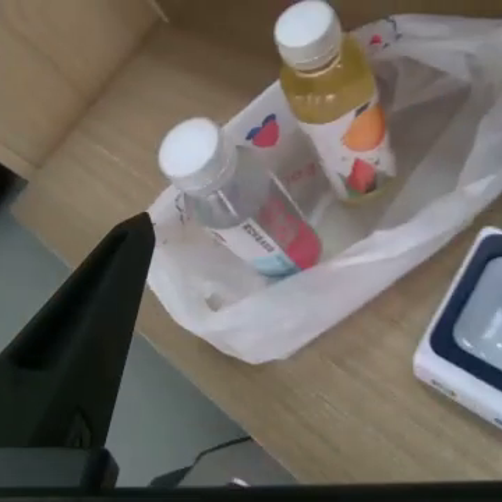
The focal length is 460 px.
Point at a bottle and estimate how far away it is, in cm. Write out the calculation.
Pixel: (237, 197)
Edges: (208, 229), (269, 172)
Size in pixels = sqrt((269 - 208)**2 + (229 - 172)**2) = 83 px
Actual size ~ 5.0 cm
Distance from the camera = focal length * actual size / size in pixels = 460 * 5.0 / 83 = 27.7 cm
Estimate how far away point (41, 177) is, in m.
0.594
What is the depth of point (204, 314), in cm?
32.1
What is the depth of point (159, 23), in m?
0.636
